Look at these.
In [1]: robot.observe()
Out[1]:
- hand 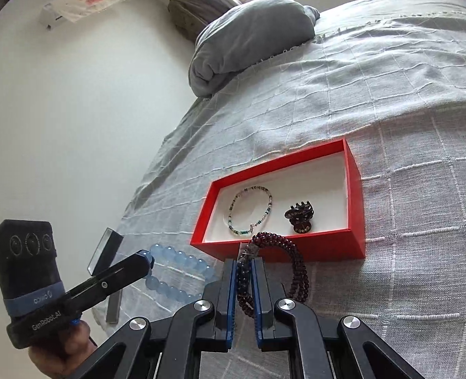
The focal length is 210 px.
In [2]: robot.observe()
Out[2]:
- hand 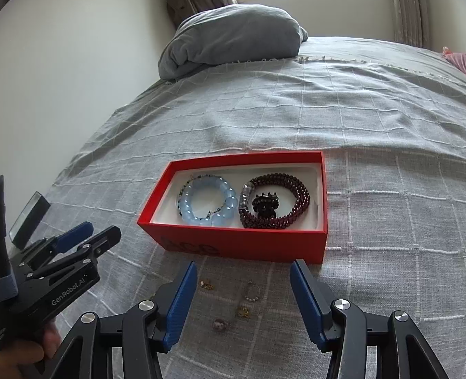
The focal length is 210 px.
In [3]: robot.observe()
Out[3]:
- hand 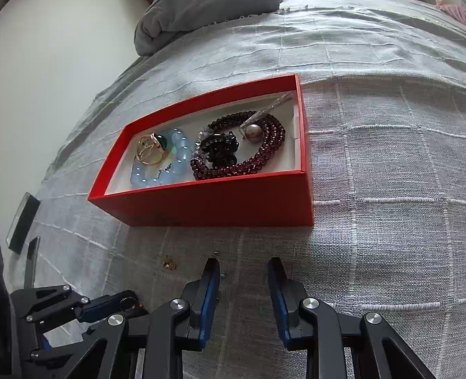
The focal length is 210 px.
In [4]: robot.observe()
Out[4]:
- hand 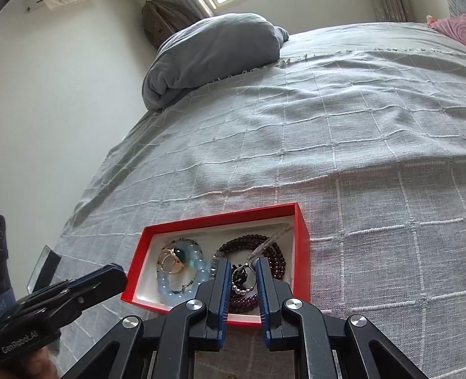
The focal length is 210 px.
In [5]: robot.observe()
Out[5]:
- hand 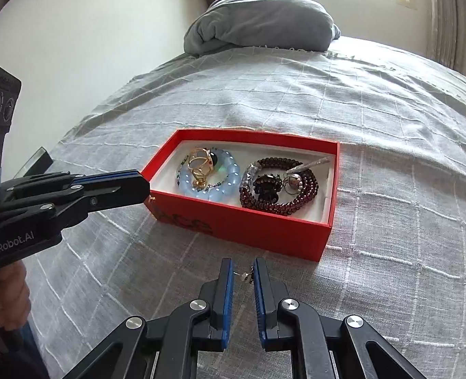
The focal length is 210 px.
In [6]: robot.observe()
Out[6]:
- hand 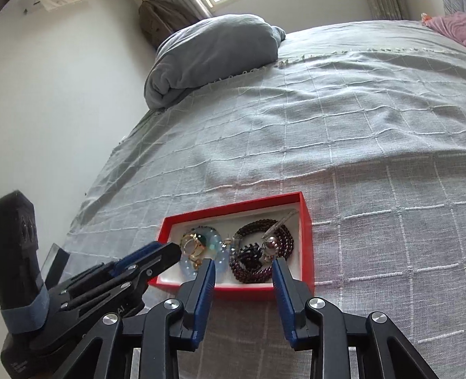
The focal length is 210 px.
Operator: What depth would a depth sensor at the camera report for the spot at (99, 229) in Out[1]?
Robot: 113.4 cm
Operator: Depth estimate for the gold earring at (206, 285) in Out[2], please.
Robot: 18.8 cm
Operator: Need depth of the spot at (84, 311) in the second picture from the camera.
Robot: 20.4 cm
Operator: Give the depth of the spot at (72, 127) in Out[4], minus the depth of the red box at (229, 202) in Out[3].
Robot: 97.2 cm
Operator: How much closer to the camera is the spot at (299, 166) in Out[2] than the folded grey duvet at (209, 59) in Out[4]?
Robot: 41.6 cm
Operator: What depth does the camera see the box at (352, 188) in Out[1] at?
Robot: 14.2 cm
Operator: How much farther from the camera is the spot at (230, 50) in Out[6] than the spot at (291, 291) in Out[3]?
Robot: 54.3 cm
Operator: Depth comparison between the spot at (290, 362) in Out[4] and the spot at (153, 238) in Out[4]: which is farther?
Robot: the spot at (153, 238) in Out[4]
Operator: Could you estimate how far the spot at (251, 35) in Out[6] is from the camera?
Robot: 59.6 cm
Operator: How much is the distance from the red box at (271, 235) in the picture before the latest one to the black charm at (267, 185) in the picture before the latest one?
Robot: 4.0 cm
